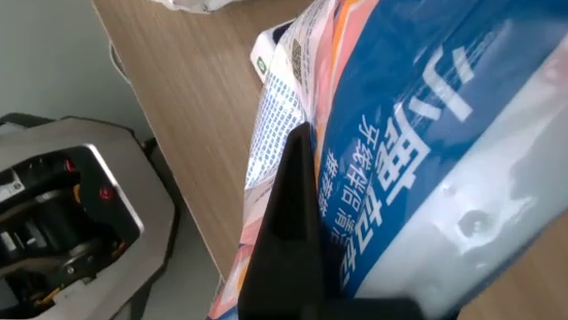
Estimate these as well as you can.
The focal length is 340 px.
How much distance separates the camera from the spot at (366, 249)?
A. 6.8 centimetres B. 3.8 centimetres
A
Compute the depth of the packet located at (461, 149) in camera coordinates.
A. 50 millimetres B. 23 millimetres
A
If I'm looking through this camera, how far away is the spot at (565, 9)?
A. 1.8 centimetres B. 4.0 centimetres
B
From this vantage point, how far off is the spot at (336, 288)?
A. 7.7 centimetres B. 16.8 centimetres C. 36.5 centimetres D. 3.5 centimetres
A
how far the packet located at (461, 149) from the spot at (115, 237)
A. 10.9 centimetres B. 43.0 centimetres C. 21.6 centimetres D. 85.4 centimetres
D
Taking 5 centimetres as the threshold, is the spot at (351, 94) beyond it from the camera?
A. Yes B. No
A
